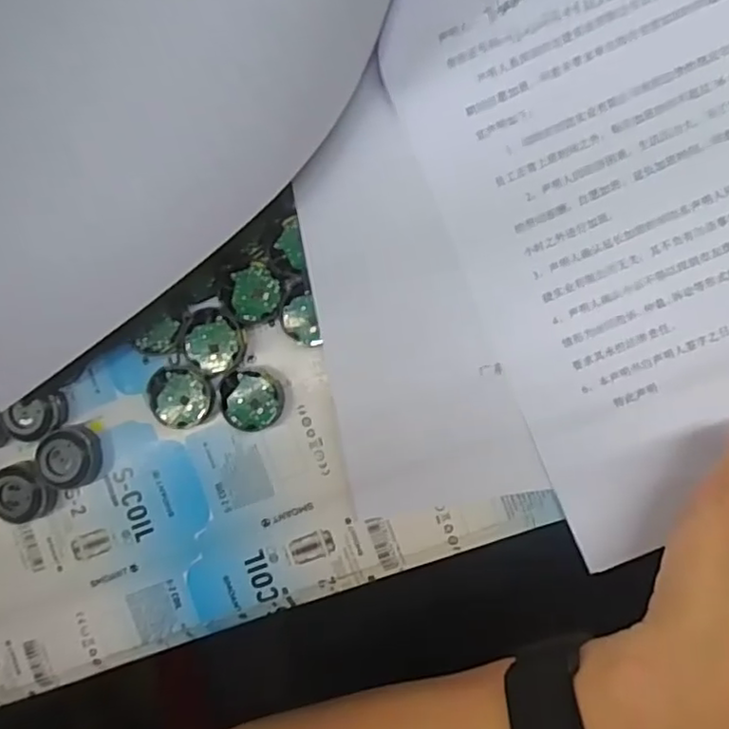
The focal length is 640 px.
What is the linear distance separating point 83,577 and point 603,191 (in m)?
0.311

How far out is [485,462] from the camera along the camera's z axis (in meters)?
0.293

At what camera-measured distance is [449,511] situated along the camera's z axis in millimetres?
296

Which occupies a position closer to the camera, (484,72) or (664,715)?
(664,715)

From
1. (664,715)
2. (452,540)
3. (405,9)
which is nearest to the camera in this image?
(664,715)

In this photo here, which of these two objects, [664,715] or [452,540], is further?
[452,540]

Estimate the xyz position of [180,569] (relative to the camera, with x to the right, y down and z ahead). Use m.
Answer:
(-0.091, 0.101, 0.314)

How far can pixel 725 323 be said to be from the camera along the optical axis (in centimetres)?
27.6

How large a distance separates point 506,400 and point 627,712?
0.129 meters

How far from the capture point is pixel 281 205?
11.52 inches

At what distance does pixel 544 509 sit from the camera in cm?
28.9

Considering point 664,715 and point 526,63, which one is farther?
point 526,63

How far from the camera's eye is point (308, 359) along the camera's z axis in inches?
11.90

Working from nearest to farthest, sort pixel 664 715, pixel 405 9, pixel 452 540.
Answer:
1. pixel 664 715
2. pixel 405 9
3. pixel 452 540

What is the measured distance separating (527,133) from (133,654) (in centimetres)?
31.1

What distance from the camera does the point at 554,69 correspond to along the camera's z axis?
27.7 cm

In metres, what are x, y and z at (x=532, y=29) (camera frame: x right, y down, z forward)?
(0.073, -0.144, 0.274)

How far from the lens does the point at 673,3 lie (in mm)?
270

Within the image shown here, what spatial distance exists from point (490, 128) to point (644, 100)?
0.221 ft

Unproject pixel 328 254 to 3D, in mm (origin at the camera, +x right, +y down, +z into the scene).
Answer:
(-16, -50, 288)

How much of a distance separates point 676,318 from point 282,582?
0.716 ft

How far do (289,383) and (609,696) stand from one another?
18.3 centimetres

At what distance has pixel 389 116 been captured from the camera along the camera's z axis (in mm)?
283
